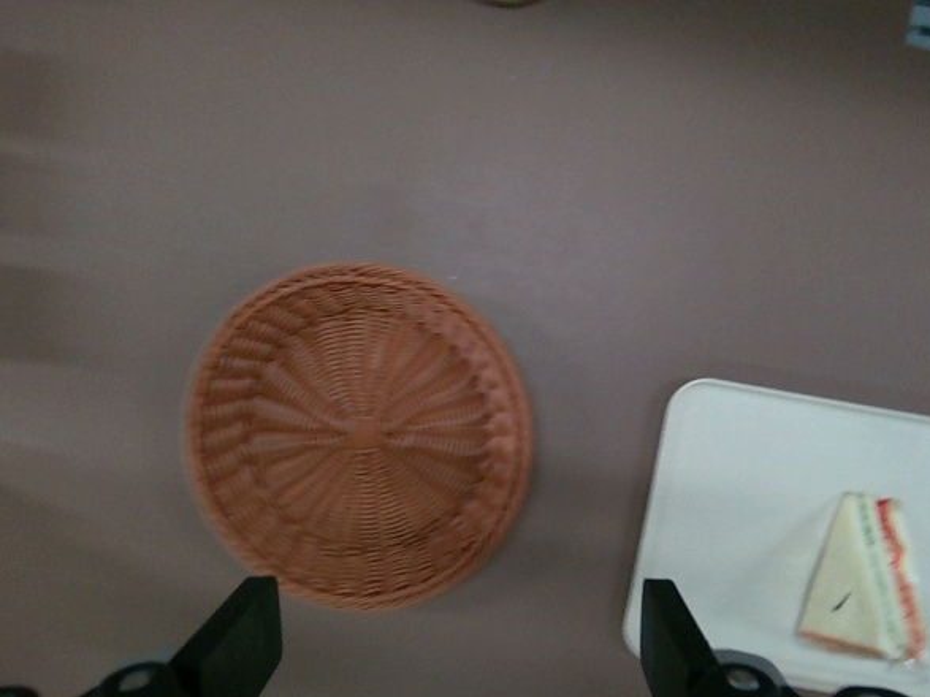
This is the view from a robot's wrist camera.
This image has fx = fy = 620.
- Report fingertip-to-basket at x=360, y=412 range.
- 40.5 centimetres
